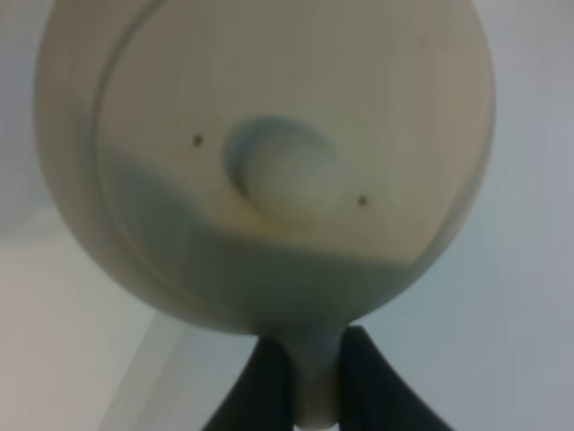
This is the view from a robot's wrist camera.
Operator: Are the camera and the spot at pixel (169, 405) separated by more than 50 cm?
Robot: No.
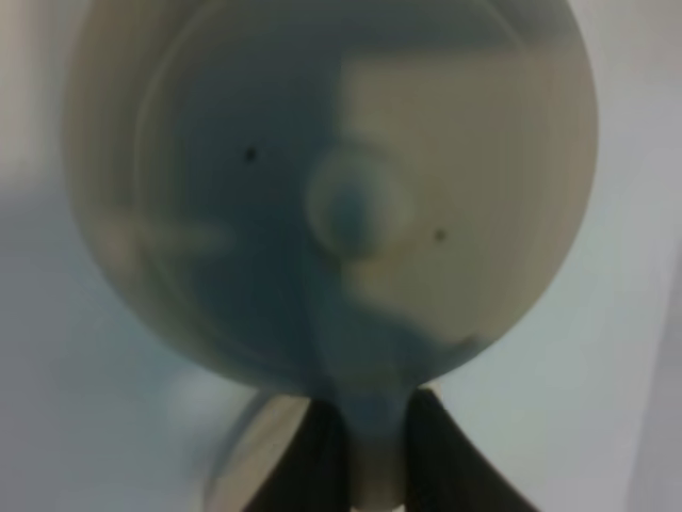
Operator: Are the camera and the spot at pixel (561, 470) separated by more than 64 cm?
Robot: No.
